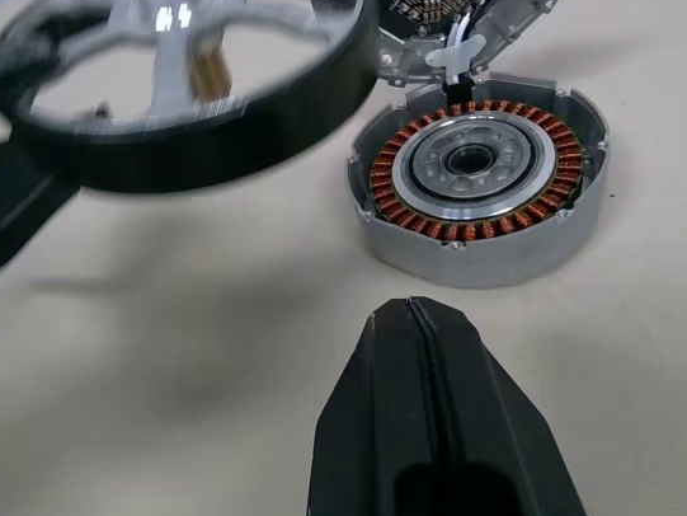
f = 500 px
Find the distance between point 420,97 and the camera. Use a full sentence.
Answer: Point 420,97 lies at roughly 8.4 in from the camera.
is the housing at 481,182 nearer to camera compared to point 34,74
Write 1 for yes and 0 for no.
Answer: 0
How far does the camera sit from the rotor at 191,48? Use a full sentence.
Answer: The distance from the camera to the rotor at 191,48 comes out to 3.9 in.
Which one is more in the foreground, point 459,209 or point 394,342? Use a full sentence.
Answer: Depth-wise, of point 459,209 and point 394,342, the nearer is point 394,342.
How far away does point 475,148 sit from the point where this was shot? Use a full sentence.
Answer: The estimated depth of point 475,148 from the camera is 7.5 in.
